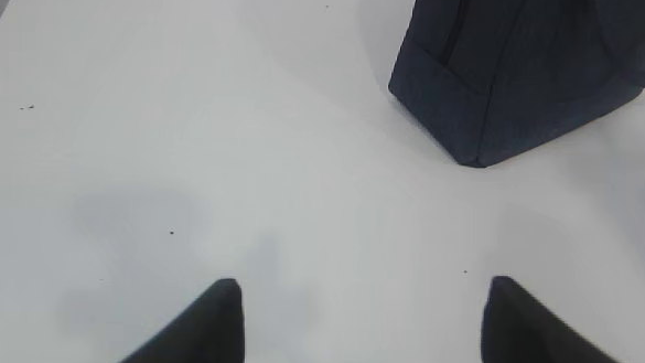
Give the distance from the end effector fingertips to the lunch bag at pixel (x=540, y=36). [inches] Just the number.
12.5
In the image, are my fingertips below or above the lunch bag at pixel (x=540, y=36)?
below
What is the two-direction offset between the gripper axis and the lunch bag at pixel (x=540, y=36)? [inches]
right 5.0; up 1.1
